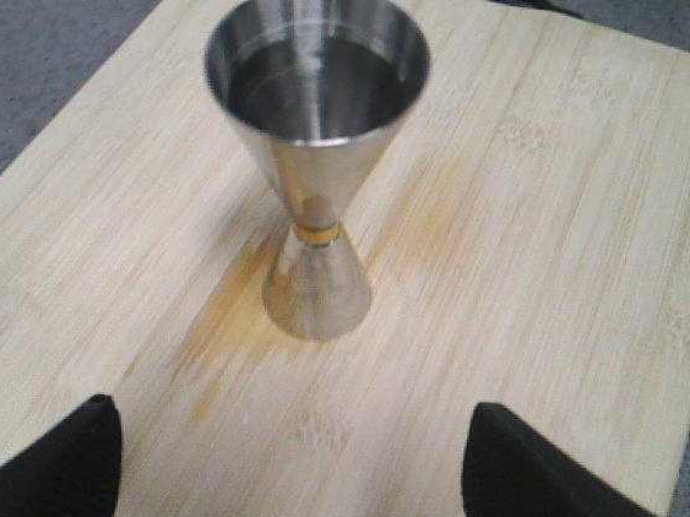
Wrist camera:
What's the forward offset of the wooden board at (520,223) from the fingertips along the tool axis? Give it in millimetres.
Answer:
about 136 millimetres
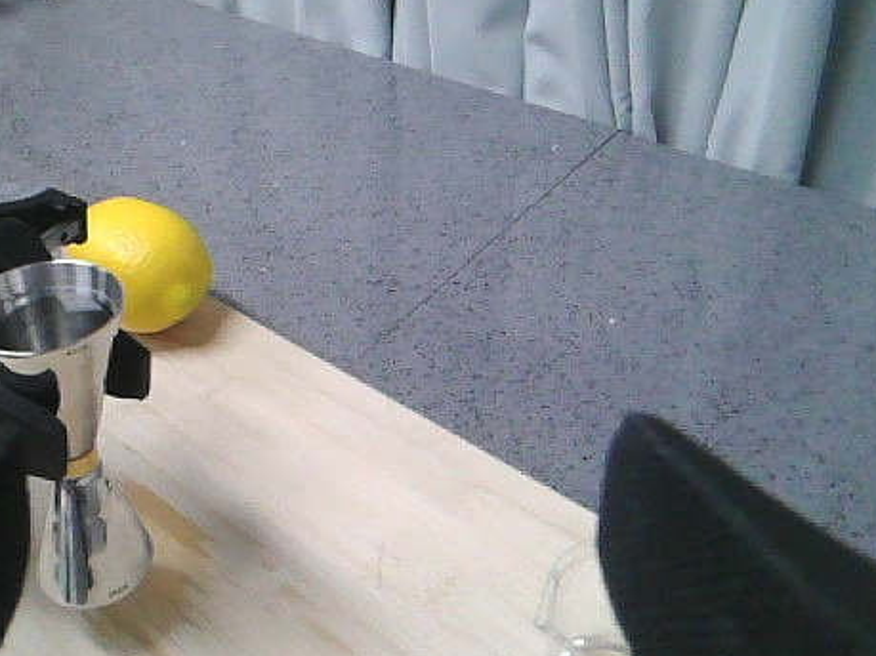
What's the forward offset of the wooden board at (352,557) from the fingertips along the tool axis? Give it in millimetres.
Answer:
about 206 millimetres
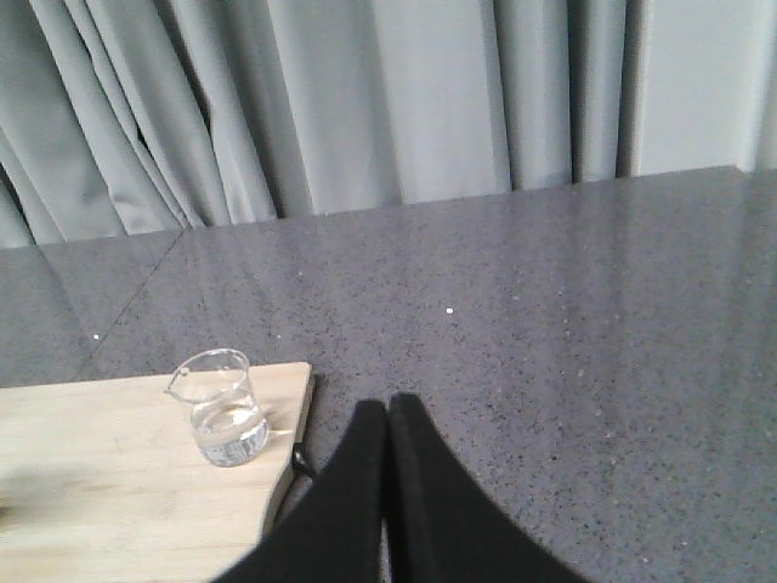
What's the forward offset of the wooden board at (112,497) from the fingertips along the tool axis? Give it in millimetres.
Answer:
about 208 millimetres
